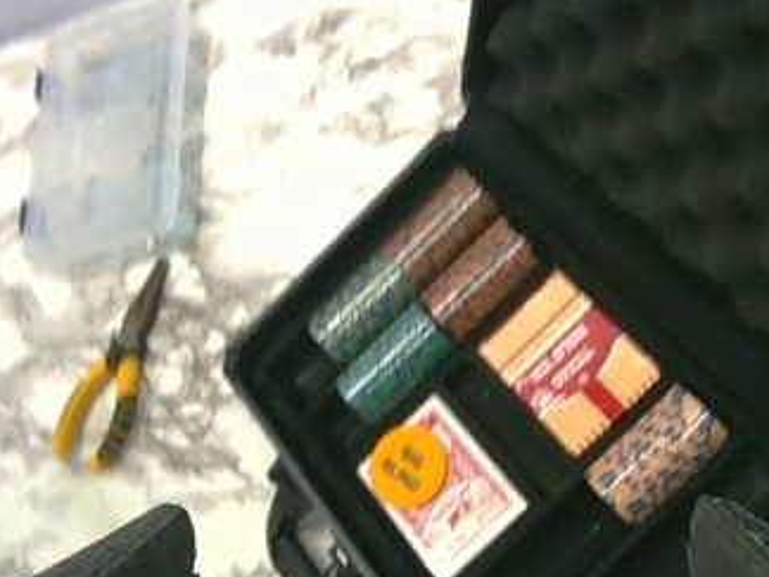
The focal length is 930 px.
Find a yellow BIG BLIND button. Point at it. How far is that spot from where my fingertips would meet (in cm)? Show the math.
Where the fingertips would meet: pixel (440, 525), depth ≈ 14.9 cm
Yellow BIG BLIND button: pixel (409, 466), depth ≈ 53.9 cm
Ahead = object depth − fingertip depth = 53.9 − 14.9 = 39.0 cm
Right of the fingertips ≈ -3.3 cm
Down from the fingertips ≈ 1.7 cm
Straight-line distance = √(ahead² + right² + down²) = √(39.0² + (-3.3)² + 1.7²) = 39.2 cm
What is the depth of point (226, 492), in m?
0.622
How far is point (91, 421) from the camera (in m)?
0.686
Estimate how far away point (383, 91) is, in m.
0.658
